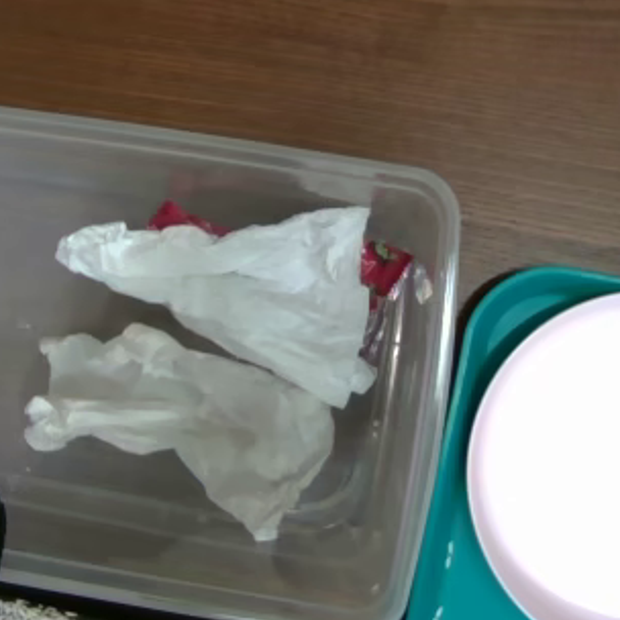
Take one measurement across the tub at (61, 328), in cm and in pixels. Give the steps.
True size ≈ 22.6 cm
Opposite edges: (21, 583), (94, 120)
Size in pixels = √((94 − 21)² + (583 − 120)²) = 469 px
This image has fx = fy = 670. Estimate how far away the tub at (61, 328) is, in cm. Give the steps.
Distance from the camera = focal length × true size ÷ size in pixels = 670 × 22.6 ÷ 469 = 32.3 cm
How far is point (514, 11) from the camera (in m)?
0.374
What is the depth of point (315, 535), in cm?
35.4
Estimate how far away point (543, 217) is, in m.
0.364
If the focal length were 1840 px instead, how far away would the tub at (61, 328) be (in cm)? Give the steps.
Distance from the camera = focal length × true size ÷ size in pixels = 1840 × 22.6 ÷ 469 = 88.7 cm
